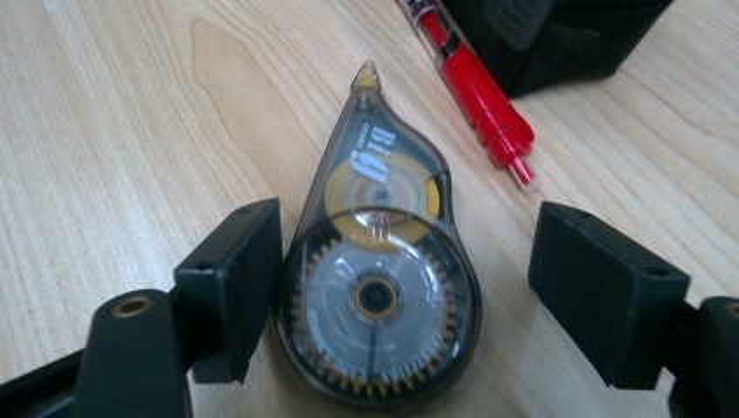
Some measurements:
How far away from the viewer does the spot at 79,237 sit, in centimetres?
The spot at 79,237 sits about 10.7 centimetres away.
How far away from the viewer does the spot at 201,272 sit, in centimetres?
The spot at 201,272 sits about 6.1 centimetres away.
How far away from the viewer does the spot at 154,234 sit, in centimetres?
The spot at 154,234 sits about 10.9 centimetres away.
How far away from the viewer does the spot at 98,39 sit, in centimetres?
The spot at 98,39 sits about 14.2 centimetres away.
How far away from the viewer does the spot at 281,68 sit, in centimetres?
The spot at 281,68 sits about 13.9 centimetres away.
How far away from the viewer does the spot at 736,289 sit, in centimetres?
The spot at 736,289 sits about 10.8 centimetres away.
